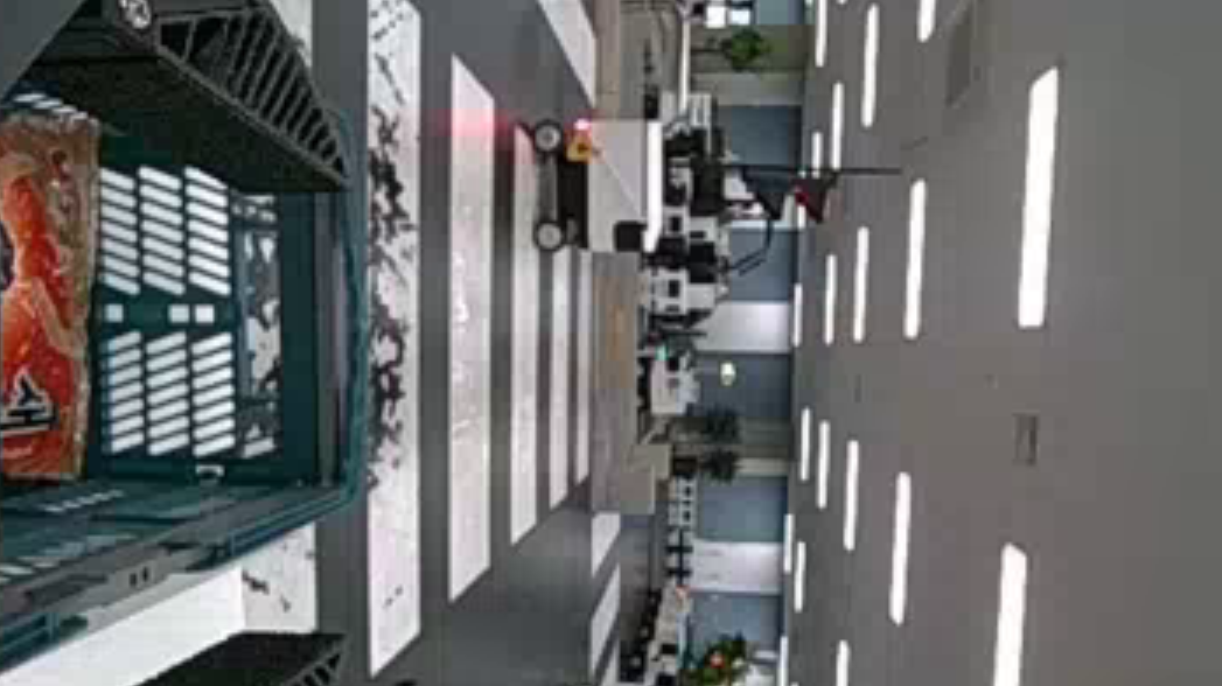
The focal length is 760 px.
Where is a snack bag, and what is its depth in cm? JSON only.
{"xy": [43, 145], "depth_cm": 33.0}
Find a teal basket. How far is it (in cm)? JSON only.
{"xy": [222, 376], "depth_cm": 40.9}
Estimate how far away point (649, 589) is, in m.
12.942
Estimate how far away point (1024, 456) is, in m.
3.920
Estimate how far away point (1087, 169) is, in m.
3.372
